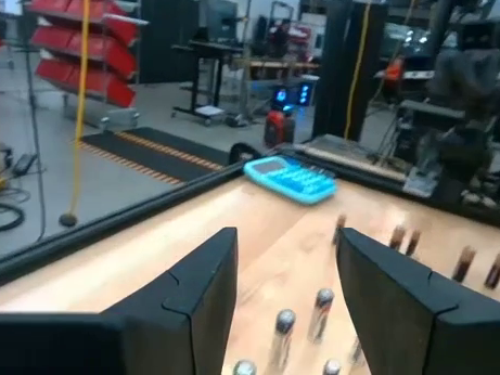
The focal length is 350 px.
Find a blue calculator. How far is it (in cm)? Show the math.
Location: (304, 184)
Edges: (246, 164), (332, 194)
Size in pixels = sqrt((332 - 246)^2 + (194 - 164)^2) = 91 px
True size: about 17.0 cm
Distance from the camera = focal length * true size / size in pixels = 350 * 17.0 / 91 = 65.4 cm
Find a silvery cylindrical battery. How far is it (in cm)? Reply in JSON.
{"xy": [325, 294], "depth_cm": 30.7}
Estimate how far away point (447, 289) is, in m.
0.07
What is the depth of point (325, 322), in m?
0.32
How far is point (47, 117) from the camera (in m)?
3.75
